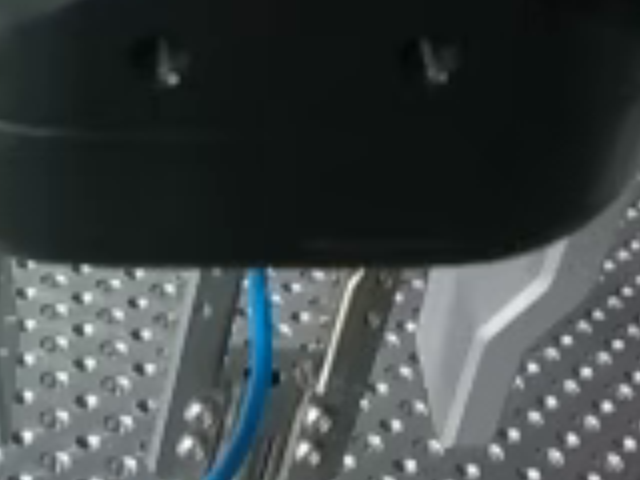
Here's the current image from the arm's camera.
Of the two, point (122, 478) and point (58, 306), which one is farther back?
(a) point (58, 306)
(b) point (122, 478)
=> (a)
What's the distance from my viewpoint to point (546, 418)?
(a) 0.422 meters
(b) 0.196 meters
=> (a)
Which sits in front relative to the camera, point (350, 298) or point (558, 374)?
(a) point (558, 374)
(b) point (350, 298)
=> (b)
What's the z-distance of point (626, 422) from the camera?
(a) 0.431 meters
(b) 0.936 meters
=> (a)
Give me the range from the camera to point (374, 406).
(a) 0.212 meters
(b) 0.406 meters
(c) 0.111 meters
=> (b)
how far is point (350, 298) from point (626, 422) in real life
(a) 0.272 meters
(b) 0.549 meters
(c) 1.107 meters
(d) 0.135 meters
=> (a)
In the actual world, point (546, 418) is how far from point (58, 306)?
(a) 0.257 meters
(b) 0.170 meters
=> (b)
